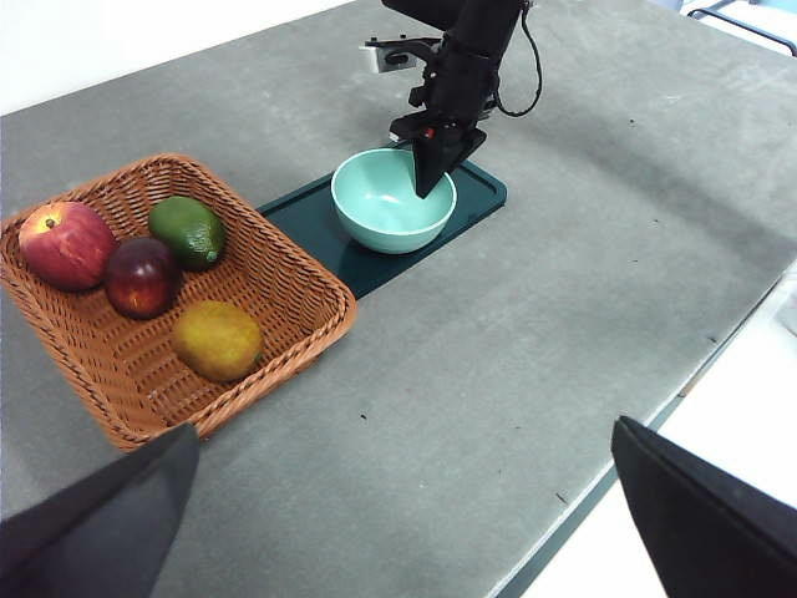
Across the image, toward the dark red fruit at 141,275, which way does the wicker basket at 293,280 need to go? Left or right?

left

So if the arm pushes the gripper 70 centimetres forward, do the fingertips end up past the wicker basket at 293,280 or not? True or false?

True

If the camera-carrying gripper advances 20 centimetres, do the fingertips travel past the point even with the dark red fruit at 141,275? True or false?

False

